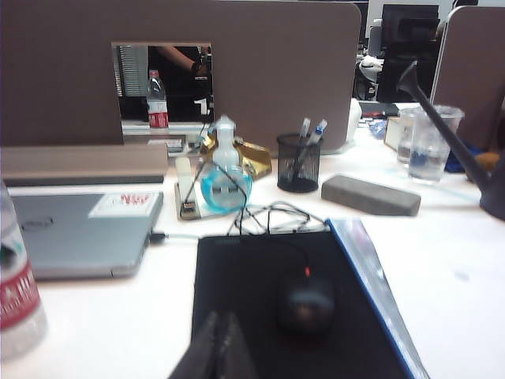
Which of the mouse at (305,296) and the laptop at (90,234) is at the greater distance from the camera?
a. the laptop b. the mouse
a
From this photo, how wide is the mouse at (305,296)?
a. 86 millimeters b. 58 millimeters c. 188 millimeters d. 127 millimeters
b
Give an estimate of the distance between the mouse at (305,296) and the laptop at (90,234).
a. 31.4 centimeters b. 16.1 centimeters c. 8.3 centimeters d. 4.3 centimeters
a
